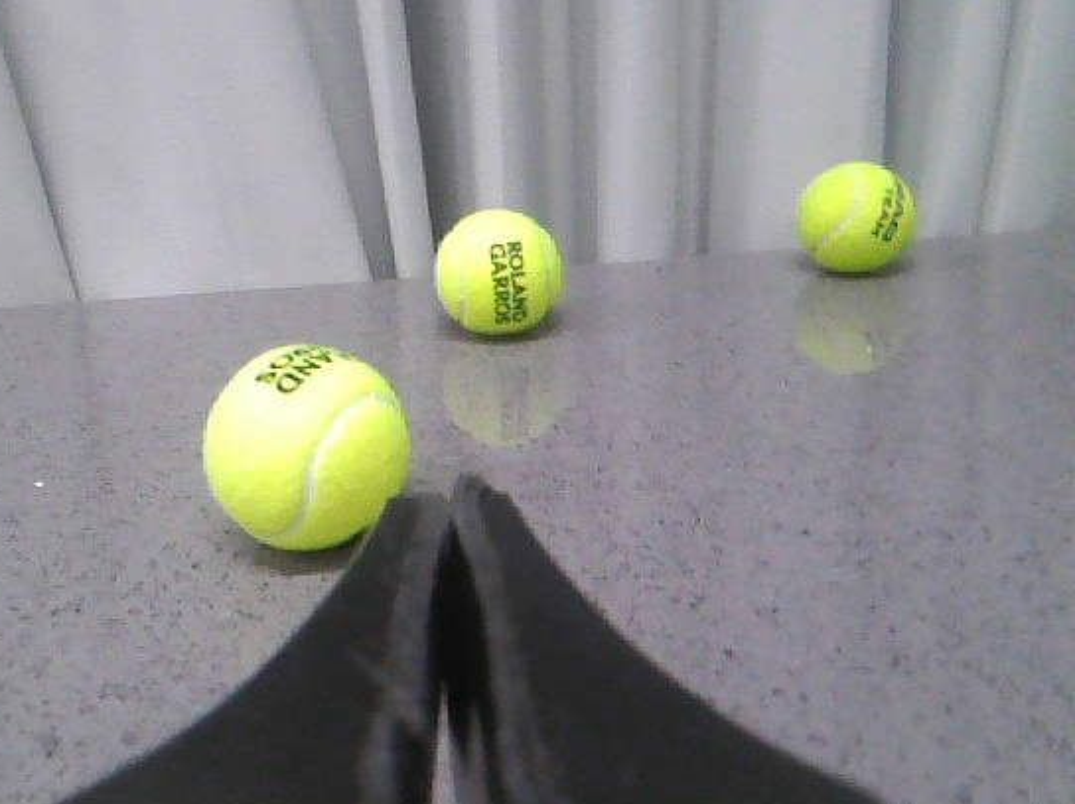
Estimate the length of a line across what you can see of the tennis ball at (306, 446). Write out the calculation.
Real size ≈ 6.5 cm
Edge pixels: (244, 527), (368, 366)
Size in the image = √((368 - 244)² + (527 - 366)²) = 203 px
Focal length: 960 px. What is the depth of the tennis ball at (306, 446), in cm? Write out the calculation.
Distance = focal length × real size / size in the image = 960 × 6.5 / 203 = 30.7 cm
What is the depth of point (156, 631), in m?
0.294
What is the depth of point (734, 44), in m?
0.646
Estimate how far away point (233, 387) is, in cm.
31.6
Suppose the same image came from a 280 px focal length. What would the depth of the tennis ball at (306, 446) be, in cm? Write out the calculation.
Distance = focal length × real size / size in the image = 280 × 6.5 / 203 = 9.0 cm
